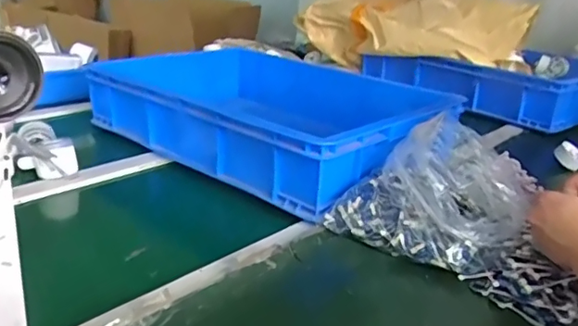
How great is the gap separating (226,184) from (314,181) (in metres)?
0.193

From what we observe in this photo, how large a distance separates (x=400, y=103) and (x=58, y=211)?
2.065ft

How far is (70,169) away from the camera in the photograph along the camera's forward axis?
0.826 metres

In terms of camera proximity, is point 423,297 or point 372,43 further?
point 372,43

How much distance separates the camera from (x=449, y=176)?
775mm

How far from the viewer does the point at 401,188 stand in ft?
2.292

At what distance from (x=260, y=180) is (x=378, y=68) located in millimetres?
859

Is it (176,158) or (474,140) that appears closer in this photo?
(474,140)

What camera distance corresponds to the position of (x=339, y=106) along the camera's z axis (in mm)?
1135

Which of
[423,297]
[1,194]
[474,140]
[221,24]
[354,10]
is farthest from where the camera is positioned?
[221,24]

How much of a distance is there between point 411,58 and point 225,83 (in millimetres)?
489

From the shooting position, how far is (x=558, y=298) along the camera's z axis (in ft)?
1.940

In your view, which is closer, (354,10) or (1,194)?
(1,194)

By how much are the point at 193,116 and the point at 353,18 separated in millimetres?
777

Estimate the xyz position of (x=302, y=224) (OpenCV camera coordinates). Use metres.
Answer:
(0.018, 0.081, 0.700)

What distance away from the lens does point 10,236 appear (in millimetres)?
384

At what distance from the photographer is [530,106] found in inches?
47.75

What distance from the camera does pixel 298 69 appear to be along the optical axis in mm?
1169

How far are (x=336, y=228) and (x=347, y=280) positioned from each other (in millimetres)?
95

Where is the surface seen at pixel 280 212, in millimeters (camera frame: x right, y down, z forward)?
(-12, 70, 756)

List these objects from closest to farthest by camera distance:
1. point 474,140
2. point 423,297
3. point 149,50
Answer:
point 423,297 → point 474,140 → point 149,50

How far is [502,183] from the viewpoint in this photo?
0.731 meters

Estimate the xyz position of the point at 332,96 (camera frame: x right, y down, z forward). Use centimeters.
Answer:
(9.4, -14.1, 113.7)
